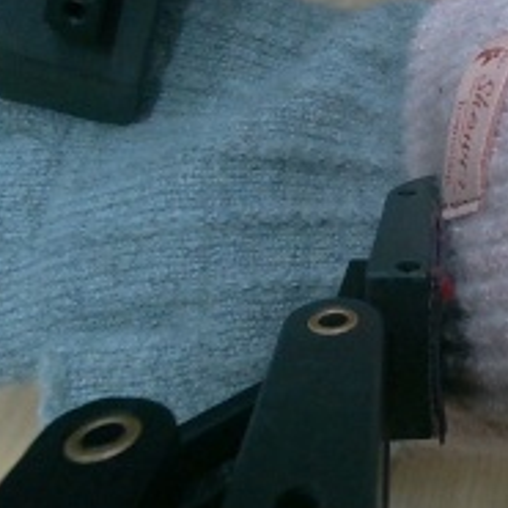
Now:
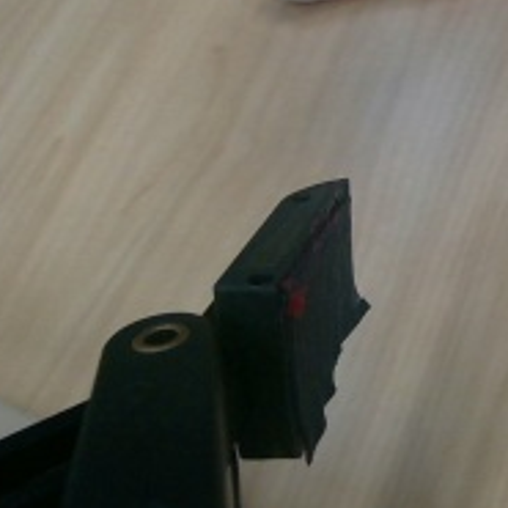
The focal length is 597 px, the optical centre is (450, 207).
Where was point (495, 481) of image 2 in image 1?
out of view
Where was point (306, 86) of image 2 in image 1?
out of view
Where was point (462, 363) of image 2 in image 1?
hidden
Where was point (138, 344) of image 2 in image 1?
on the gripper
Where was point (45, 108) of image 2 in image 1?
out of view
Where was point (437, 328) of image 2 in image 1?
hidden
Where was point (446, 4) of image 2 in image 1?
out of view
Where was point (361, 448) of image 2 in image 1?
out of view
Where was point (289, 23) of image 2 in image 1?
out of view
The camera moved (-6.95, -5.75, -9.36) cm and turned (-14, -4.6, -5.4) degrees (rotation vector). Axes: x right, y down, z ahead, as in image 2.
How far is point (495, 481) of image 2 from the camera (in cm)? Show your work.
Match in image 1: out of view, so can't triangulate
Estimated depth ≈ 22.4 cm
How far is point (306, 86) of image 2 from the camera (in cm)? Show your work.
Match in image 1: out of view, so can't triangulate
Estimated depth ≈ 29.6 cm
